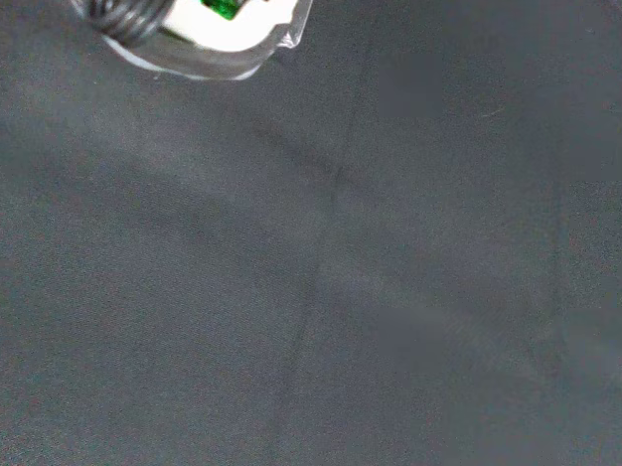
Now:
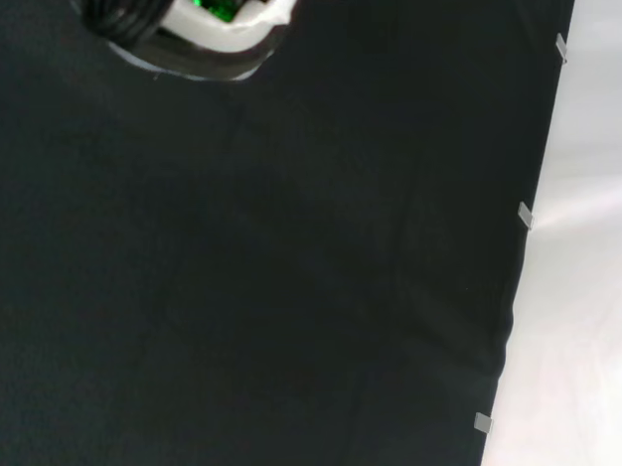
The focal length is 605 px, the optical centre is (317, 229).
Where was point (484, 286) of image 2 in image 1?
out of view
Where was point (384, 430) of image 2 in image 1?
out of view
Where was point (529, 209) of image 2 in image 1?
out of view
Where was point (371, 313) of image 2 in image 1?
[541, 374]
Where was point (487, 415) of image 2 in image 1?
out of view
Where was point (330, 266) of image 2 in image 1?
[477, 323]
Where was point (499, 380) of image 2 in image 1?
out of view
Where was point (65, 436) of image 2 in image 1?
out of view
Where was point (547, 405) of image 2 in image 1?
out of view
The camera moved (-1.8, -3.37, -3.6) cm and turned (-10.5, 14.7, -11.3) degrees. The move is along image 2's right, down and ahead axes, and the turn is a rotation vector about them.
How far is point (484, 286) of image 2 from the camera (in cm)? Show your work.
In image 1: out of view, so can't triangulate
Depth ≈ 68.8 cm
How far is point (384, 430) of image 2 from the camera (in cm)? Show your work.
In image 1: out of view, so can't triangulate
Depth ≈ 54.2 cm
